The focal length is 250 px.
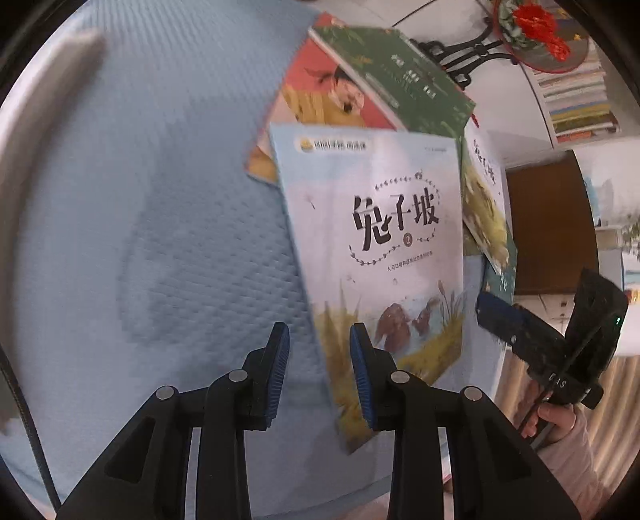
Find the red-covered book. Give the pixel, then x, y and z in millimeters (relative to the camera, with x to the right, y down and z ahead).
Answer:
(324, 92), at (6, -121, 140)

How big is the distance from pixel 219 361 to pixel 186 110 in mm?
131

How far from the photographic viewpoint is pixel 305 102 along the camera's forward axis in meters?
0.133

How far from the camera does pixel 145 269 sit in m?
0.091

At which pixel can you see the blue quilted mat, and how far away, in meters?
(168, 223), 0.097 meters

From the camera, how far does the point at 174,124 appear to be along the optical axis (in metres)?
0.095

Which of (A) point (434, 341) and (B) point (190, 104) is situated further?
(A) point (434, 341)

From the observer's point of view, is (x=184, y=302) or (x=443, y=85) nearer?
(x=184, y=302)

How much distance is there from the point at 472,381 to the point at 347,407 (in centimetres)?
23.2

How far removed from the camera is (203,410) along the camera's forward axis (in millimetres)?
67

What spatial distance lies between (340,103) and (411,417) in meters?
0.182

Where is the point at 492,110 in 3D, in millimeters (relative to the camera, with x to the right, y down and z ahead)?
(388, -345, 353)

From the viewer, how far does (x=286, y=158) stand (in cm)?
12.5

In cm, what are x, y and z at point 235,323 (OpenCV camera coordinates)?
(-3.9, 2.7, 11.3)

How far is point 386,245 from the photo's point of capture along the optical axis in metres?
0.154

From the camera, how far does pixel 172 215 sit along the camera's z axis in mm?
98

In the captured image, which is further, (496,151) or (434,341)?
(496,151)

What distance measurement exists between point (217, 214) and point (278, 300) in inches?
2.09

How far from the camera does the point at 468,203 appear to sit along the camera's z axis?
238 millimetres
